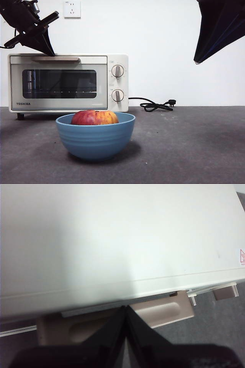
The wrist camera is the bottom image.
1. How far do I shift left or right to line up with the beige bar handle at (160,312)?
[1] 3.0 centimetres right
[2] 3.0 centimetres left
[1]
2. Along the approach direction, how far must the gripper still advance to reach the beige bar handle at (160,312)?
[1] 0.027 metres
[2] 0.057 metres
[1]
